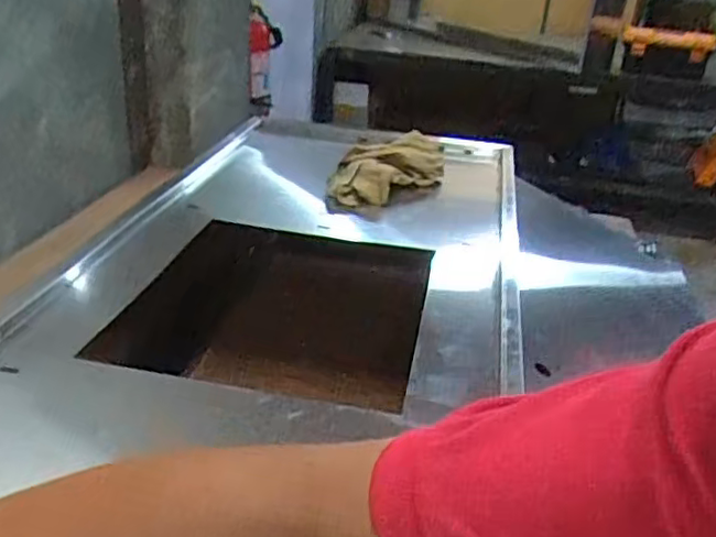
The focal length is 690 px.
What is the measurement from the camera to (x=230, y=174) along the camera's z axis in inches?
40.45

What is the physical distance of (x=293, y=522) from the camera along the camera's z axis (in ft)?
0.90

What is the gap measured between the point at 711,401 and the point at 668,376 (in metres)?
0.02

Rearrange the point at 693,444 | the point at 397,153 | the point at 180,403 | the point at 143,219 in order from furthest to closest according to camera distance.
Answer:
the point at 397,153 > the point at 143,219 > the point at 180,403 > the point at 693,444

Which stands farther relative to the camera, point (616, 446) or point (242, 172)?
point (242, 172)

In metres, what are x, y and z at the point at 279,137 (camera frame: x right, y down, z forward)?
(-0.136, -0.227, 1.191)

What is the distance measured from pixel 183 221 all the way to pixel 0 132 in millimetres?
698

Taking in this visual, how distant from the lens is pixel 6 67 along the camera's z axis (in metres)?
1.31

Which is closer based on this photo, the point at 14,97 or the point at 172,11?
the point at 14,97

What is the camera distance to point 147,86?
5.298 ft

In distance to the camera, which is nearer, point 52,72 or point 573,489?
point 573,489

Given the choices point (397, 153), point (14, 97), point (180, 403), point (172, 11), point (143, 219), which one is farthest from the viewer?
point (172, 11)

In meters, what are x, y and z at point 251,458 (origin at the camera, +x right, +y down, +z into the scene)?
(-0.044, 0.079, 0.287)

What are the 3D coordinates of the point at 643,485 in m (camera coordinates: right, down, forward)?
(0.097, 0.074, 0.234)

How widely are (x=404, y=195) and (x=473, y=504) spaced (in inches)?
31.35

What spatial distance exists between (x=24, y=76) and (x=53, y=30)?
107mm

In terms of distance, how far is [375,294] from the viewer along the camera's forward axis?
883 millimetres

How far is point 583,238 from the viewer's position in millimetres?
1714

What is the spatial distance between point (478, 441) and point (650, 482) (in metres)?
0.06

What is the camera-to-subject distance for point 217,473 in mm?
282

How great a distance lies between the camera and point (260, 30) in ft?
6.83

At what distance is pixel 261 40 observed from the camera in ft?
6.90
